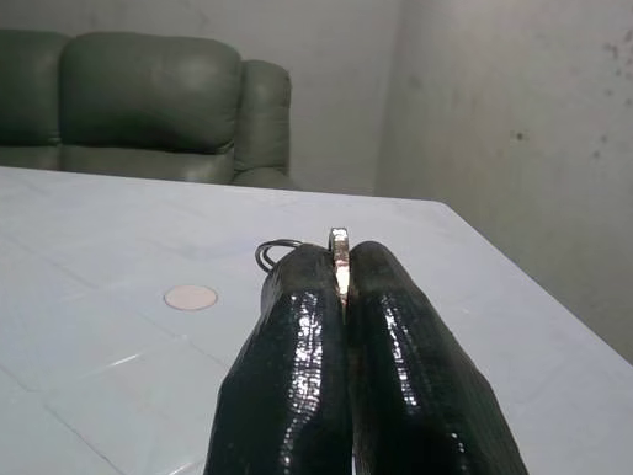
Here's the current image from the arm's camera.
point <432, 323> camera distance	7.2 cm
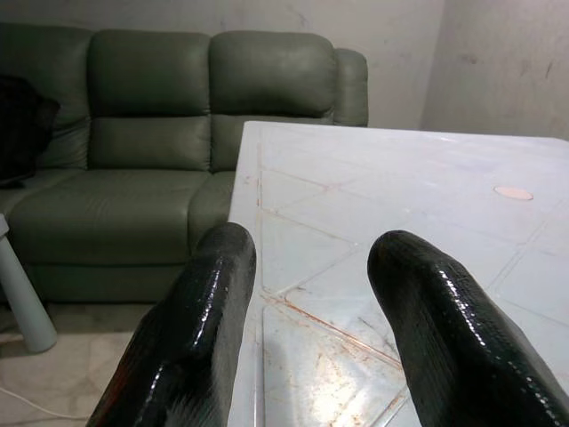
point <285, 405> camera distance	18.9 cm
